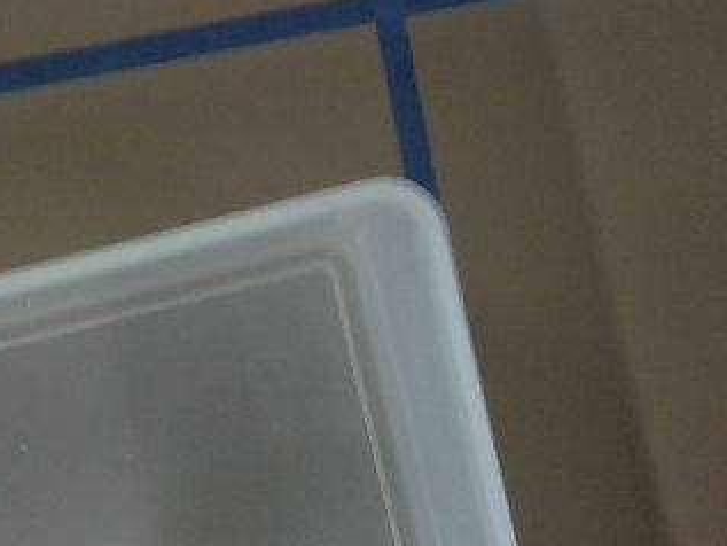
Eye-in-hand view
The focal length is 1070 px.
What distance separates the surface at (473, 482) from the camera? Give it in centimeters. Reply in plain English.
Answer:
Looks like 26.5 cm.
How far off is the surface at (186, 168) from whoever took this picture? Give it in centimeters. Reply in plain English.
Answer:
Close to 33.8 cm.
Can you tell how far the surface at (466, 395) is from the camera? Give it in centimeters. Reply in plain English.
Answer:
25.2 cm or so.
